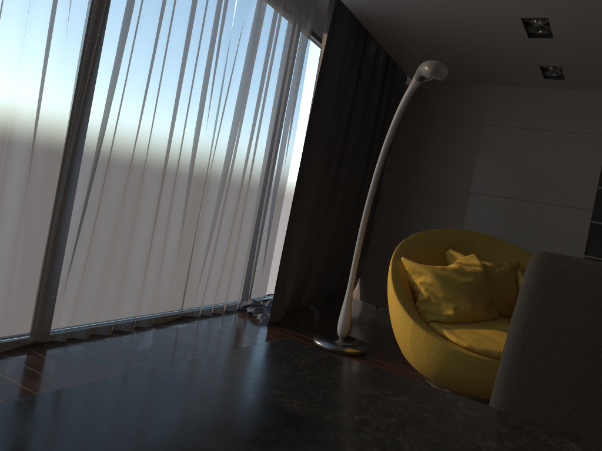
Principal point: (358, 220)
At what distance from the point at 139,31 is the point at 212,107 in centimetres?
73

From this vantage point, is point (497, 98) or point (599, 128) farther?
point (497, 98)

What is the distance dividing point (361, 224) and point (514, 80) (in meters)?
2.37

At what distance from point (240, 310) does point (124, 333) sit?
4.12ft

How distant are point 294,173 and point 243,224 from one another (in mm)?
902

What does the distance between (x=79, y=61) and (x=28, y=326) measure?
4.33 ft

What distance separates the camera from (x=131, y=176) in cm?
298

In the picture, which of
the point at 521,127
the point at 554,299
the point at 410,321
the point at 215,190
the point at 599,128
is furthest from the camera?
the point at 521,127

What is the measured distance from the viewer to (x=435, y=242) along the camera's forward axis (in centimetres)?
371

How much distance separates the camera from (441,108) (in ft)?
18.1

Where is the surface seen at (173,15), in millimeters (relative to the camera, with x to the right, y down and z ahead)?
(-1097, -1223, 3086)

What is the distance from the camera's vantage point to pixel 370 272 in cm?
586

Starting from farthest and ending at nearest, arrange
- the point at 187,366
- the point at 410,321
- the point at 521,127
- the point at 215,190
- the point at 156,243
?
1. the point at 521,127
2. the point at 215,190
3. the point at 156,243
4. the point at 410,321
5. the point at 187,366

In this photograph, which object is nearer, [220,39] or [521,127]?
[220,39]

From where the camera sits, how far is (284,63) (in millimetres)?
4125

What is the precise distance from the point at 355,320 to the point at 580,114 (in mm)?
2838

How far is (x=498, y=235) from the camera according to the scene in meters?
5.09

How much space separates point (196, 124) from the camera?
3331mm

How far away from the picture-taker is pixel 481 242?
3.87 meters

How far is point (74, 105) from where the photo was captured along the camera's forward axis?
2531 mm

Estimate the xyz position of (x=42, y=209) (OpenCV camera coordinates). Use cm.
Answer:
(-152, -5, 248)

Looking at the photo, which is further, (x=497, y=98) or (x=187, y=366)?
(x=497, y=98)

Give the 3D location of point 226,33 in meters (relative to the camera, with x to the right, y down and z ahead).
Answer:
(-0.88, -1.26, 3.48)
